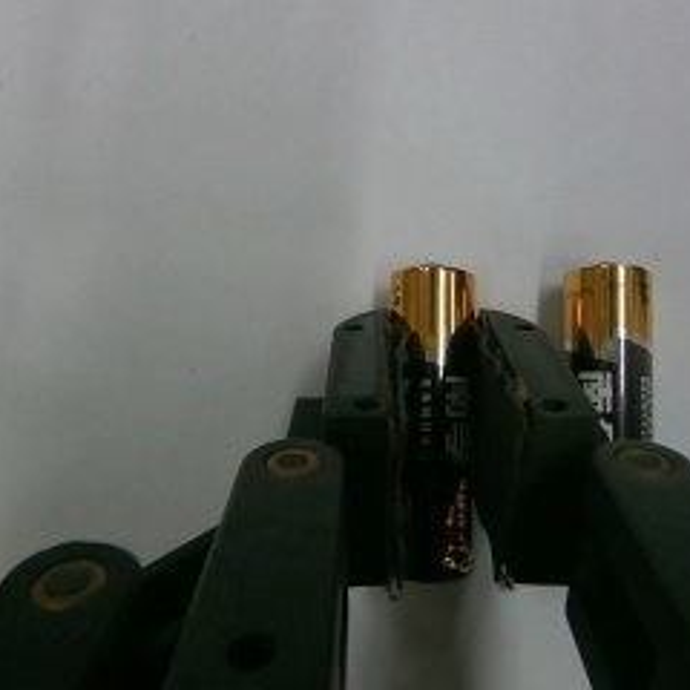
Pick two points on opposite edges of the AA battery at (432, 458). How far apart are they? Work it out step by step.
Actual size: about 4.7 cm
Opposite edges: (432, 265), (432, 579)
Apparent size = 579 - 265 = 314 px
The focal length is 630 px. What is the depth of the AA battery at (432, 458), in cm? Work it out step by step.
Depth = focal length * actual size / apparent size = 630 * 4.7 / 314 = 9.4 cm
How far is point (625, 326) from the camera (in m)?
0.10
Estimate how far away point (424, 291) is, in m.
0.10
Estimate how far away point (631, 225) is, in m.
0.12
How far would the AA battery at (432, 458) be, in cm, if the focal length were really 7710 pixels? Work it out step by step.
Depth = focal length * actual size / apparent size = 7710 * 4.7 / 314 = 115.4 cm
